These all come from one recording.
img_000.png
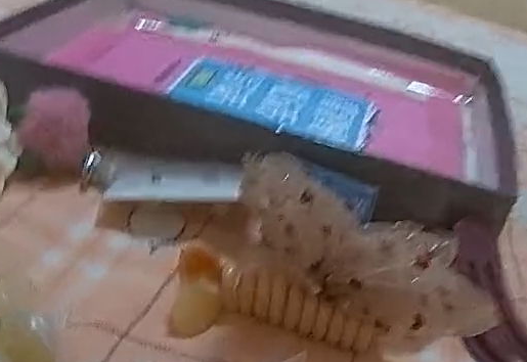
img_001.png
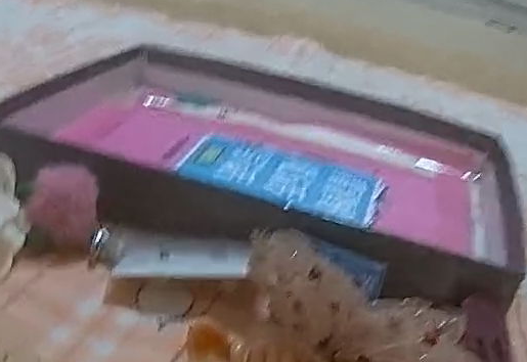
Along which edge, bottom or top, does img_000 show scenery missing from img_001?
bottom

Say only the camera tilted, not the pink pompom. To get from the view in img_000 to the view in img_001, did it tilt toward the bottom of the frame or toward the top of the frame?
toward the top of the frame

